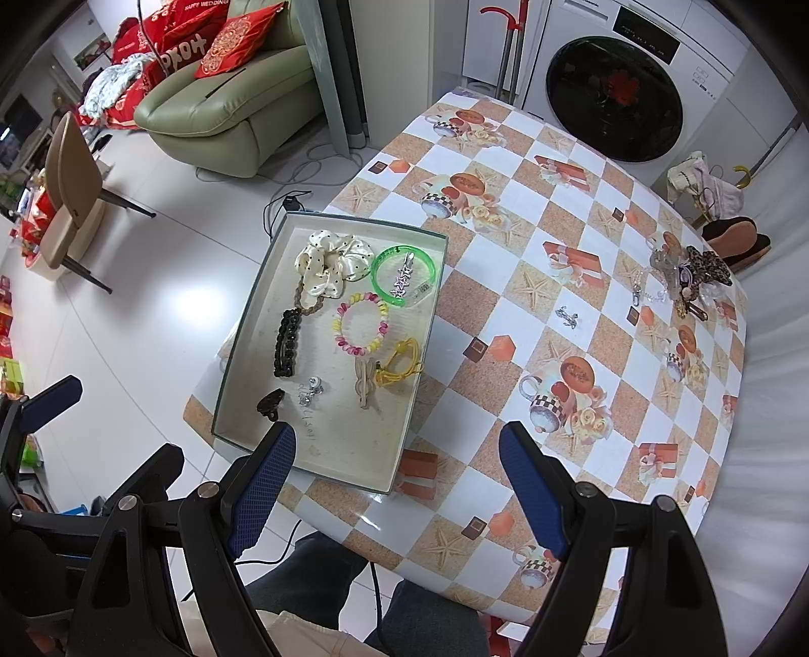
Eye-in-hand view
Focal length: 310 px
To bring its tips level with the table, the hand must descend 210 millimetres.
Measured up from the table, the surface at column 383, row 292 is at 17 millimetres.
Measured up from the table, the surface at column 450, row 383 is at 0 millimetres.
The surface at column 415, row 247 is 15 millimetres above the table.
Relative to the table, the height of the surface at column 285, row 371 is 18 millimetres.
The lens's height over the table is 344 millimetres.
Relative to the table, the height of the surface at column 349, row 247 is 22 millimetres.
